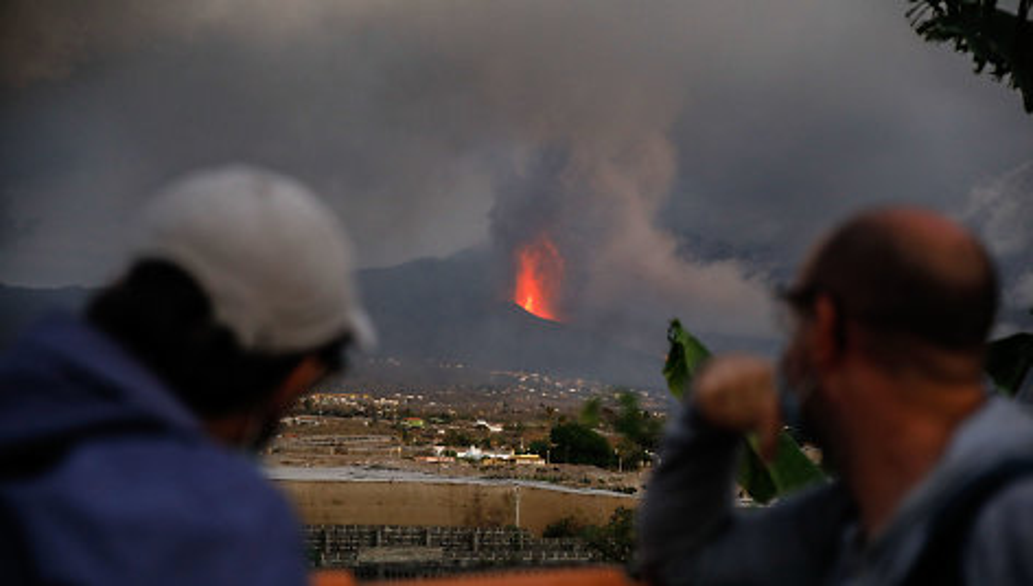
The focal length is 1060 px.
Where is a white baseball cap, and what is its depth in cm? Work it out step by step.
Position in the image: (259, 256)
Edges: (163, 191), (373, 337)
Apparent size = sqrt((373 - 163)^2 + (337 - 191)^2) = 256 px
Physical size ≈ 23.0 cm
Depth = focal length * physical size / apparent size = 1060 * 23.0 / 256 = 95.2 cm
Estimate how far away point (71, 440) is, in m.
0.839
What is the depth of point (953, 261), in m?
0.955
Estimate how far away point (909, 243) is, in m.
0.964
